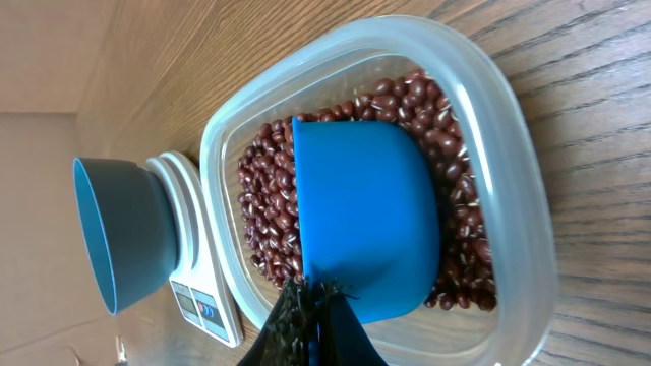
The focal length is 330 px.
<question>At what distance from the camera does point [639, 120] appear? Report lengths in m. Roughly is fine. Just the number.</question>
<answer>0.11</answer>
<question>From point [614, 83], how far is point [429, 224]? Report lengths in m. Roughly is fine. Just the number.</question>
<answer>0.08</answer>
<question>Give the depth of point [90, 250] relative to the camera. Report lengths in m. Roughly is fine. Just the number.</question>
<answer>0.40</answer>
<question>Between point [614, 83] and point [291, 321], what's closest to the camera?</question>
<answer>point [291, 321]</answer>
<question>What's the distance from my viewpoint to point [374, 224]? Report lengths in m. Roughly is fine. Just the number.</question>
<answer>0.10</answer>
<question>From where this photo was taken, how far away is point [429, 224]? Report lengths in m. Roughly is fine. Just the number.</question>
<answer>0.11</answer>
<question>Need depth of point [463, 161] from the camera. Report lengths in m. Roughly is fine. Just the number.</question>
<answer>0.11</answer>
